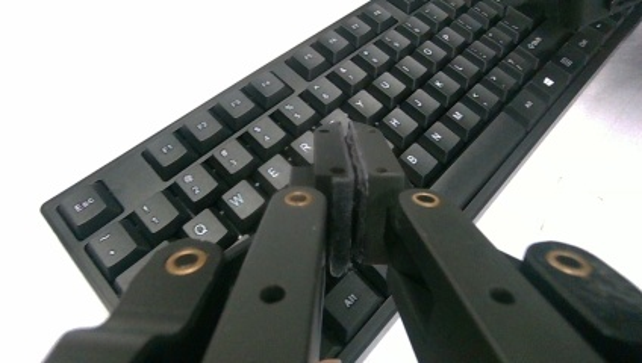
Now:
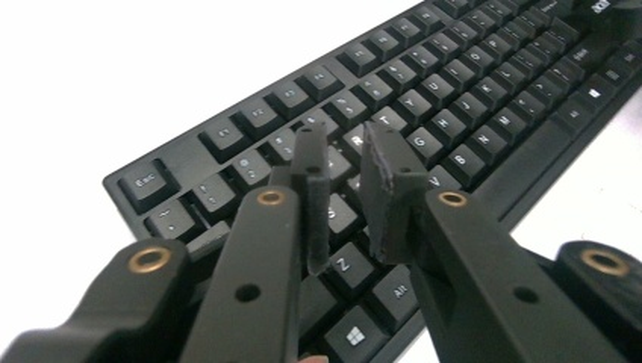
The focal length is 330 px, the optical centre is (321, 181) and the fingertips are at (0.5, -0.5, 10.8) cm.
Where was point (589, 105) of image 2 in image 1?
[544, 94]
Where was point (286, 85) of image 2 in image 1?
[233, 95]
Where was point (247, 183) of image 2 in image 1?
[191, 200]
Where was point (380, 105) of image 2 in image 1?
[330, 108]
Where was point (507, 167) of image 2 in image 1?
[461, 164]
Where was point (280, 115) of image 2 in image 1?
[227, 126]
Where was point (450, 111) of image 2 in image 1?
[402, 109]
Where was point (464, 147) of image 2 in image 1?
[416, 146]
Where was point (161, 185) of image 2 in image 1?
[101, 208]
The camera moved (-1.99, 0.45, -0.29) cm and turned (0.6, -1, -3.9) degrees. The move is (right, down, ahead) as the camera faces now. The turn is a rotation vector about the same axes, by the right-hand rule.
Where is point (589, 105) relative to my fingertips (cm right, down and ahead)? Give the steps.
Match in image 1: (544, 94)
Lens distortion: small
Without the rotation = (544, 94) rotated by (-0.6, 1, 3.9) degrees = (557, 112)
Shift in x = 557 - 589 = -32 px
Pixels from centre = 557 - 321 = 236 px
Depth = (focal length * move right - pixels from centre * move ahead) / shift = (330 * (-1.99) - 236 * (-0.29)) / (-32) = (-656.7 - (-68.44)) / (-32) = -588.26 / (-32) = 18.4 cm
Right of the camera ~ 15.2 cm
Down from the camera ~ -4.3 cm
Offset = (right, down, depth) - fingertips = (15.2, -4.3, 18.4) - (0.5, -0.5, 10.8) = (14.7, -3.8, 7.6) cm
Would closing now pinch that exact spot? no
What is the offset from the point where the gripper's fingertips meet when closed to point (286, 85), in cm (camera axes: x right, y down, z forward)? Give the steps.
Match in image 1: (233, 95)
Lens distortion: small
Without the rotation = (233, 95) rotated by (-0.6, 1, 3.9) degrees = (245, 93)
Shift in x = 245 - 286 = -41 px
Pixels from centre = 245 - 321 = -76 px
Depth = (focal length * move right - pixels from centre * move ahead) / shift = (330 * (-1.99) - (-76) * (-0.29)) / (-41) = (-656.7 - 22.04) / (-41) = -678.74 / (-41) = 16.6 cm
Right of the camera = (x - centre x) * depth / focal length = (286 - 321) * 16.6 / 330 = -1.8 cm
Down from the camera = (y - centre y) * depth / focal length = (85 - 181) * 16.6 / 330 = -4.8 cm
Offset = (right, down, depth) - fingertips = (-1.8, -4.8, 16.6) - (0.5, -0.5, 10.8) = (-2.3, -4.3, 5.8) cm
Would closing now pinch that exact spot? no
